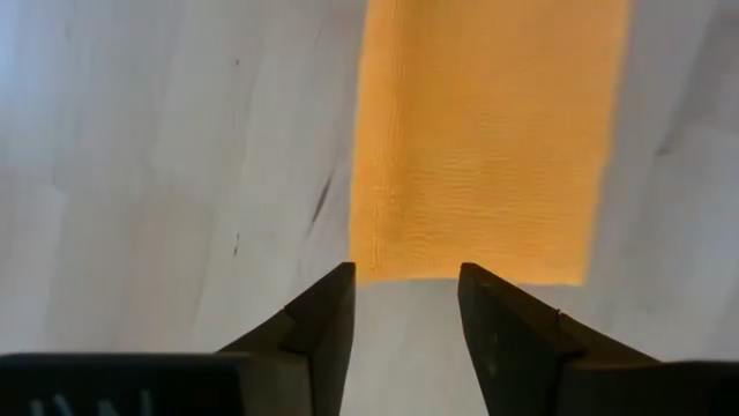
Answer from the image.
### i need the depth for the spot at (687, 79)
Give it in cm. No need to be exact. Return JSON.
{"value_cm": 15}

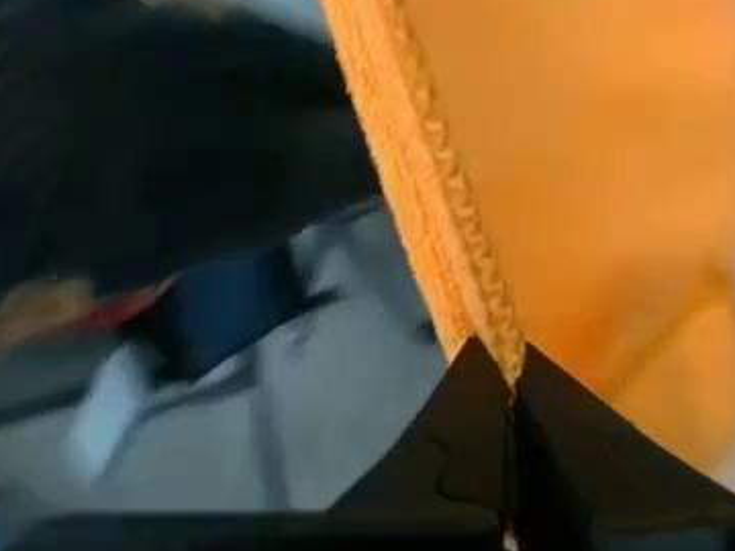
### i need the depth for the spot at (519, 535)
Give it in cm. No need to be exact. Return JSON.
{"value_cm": 9}

